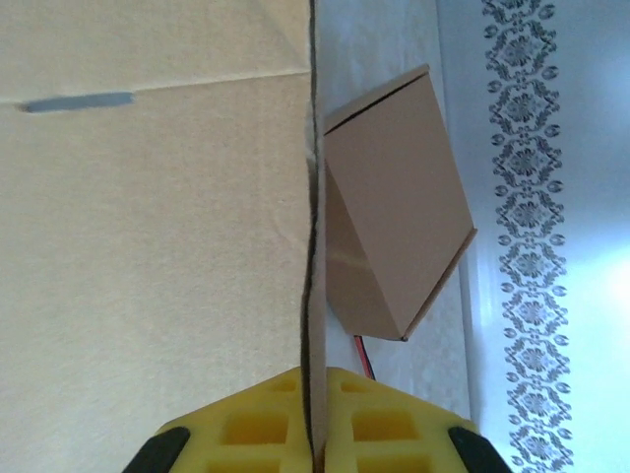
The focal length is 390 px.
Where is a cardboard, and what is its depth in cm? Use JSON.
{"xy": [399, 226], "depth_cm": 26.7}
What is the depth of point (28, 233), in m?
0.159
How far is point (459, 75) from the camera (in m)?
0.461
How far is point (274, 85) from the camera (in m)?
0.227
